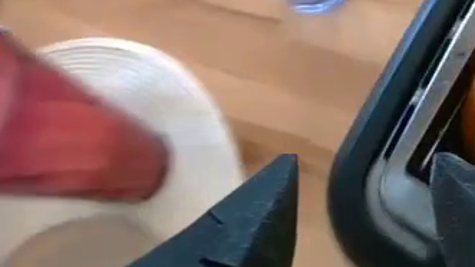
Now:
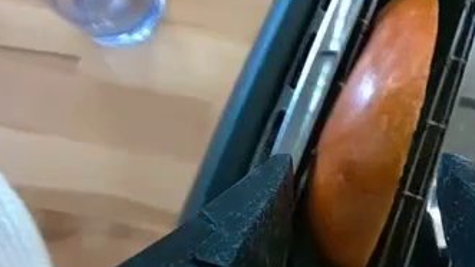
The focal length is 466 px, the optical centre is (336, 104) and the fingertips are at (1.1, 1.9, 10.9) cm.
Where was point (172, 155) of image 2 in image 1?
[341, 107]
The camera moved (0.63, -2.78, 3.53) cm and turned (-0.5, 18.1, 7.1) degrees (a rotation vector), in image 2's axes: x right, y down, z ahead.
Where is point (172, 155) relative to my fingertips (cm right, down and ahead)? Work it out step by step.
In image 1: (341, 107)
Lens distortion: small
Corrected for the turn = (341, 107) rotated by (0.5, -18.1, -7.1) degrees = (190, 112)
Disparity in y = 112 − 155 = -43 px
Pixels from centre = 112 − 104 = 8 px
Depth = (focal length × move down − pixels from centre × move ahead) / disparity = (466 × (-2.78) − 8 × 3.53) / (-43) = (-1295.48 − 28.24) / (-43) = -1323.72 / (-43) = 30.8 cm
Right of the camera = (x − centre x) × depth / focal length = (172 − 336) × 30.8 / 466 = -10.8 cm
Down from the camera = (y − centre y) × depth / focal length = (155 − 104) × 30.8 / 466 = 3.4 cm
From the fingertips = (right, down, depth) − fingertips = (-10.8, 3.4, 30.8) − (1.1, 1.9, 10.9) = (-11.9, 1.5, 19.9) cm
If I closed now, would that point be between the fingertips? no
